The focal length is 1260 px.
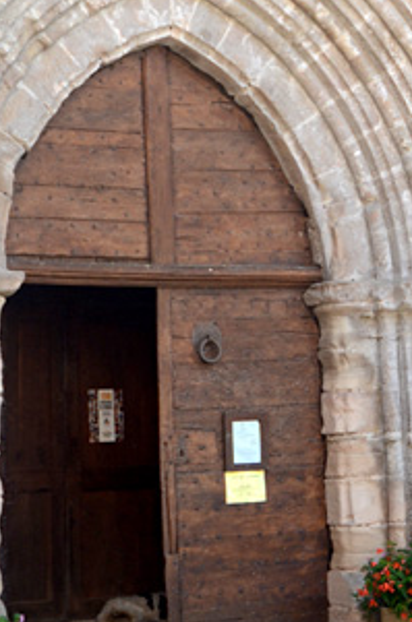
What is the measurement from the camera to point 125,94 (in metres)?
6.10

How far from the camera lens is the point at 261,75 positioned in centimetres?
627

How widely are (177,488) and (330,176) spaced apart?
1.73 m

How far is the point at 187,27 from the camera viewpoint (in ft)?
20.0

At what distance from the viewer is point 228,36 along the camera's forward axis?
6209 millimetres

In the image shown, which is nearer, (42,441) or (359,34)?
(359,34)

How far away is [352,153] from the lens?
640 cm

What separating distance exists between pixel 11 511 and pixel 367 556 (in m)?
2.35

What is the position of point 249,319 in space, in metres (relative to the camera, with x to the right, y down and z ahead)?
(0.22, 0.04, 6.39)

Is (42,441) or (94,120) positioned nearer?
(94,120)

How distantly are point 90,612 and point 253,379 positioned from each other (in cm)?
225

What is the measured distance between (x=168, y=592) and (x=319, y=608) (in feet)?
2.66

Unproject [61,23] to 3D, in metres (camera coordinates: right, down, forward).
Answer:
(-0.67, -1.32, 5.70)

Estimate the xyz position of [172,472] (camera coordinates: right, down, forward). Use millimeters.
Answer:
(-159, 759, 6155)

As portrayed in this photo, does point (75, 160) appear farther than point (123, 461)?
No

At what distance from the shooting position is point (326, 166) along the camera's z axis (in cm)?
642

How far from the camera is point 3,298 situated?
5.63 m

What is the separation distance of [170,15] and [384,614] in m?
3.01

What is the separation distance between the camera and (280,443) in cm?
641

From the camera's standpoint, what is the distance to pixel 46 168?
5891 mm

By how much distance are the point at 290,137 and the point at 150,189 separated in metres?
0.79
